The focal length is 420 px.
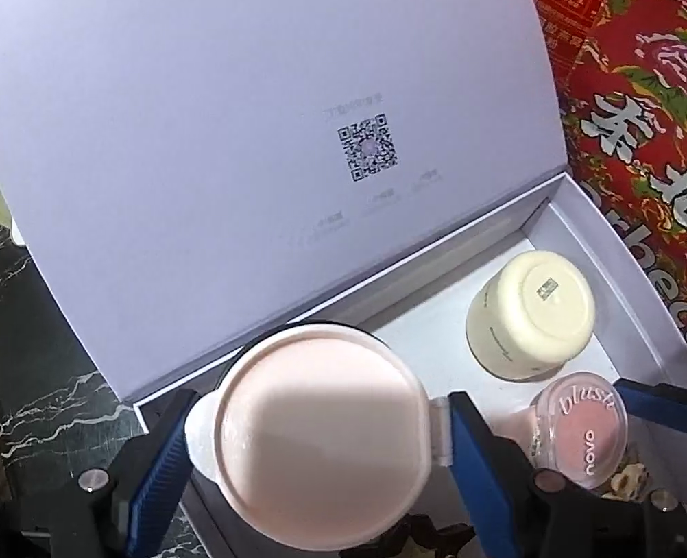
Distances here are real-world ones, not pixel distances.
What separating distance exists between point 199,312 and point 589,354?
20.6 centimetres

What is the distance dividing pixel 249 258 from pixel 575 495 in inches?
4.34

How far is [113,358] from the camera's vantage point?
4.64 inches

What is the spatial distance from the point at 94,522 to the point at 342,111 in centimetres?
12.9

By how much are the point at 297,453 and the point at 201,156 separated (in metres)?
0.09

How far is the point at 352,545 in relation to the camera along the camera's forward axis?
9.5 centimetres

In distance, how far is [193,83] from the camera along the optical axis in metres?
0.11

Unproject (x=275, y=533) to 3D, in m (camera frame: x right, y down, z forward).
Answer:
(-0.017, 0.066, 0.094)

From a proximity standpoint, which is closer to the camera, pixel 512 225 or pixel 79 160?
pixel 79 160

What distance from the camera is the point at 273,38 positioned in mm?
112

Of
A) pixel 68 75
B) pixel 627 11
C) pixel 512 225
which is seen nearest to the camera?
pixel 68 75

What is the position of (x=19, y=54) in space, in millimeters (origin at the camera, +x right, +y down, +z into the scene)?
(-90, -64, 80)

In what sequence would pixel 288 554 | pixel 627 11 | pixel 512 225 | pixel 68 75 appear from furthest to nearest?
pixel 512 225
pixel 288 554
pixel 627 11
pixel 68 75

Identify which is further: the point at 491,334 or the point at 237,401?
the point at 491,334

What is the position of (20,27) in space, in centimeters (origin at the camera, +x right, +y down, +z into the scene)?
(-9.1, -7.2, 7.7)

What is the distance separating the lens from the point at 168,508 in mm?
79

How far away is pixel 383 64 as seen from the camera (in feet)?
0.42

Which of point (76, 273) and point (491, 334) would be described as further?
point (491, 334)

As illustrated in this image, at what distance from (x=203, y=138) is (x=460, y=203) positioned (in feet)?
0.33

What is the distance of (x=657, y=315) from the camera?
0.556 feet

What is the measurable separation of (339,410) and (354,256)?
57mm

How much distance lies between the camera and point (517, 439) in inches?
6.71

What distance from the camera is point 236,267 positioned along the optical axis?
0.420ft
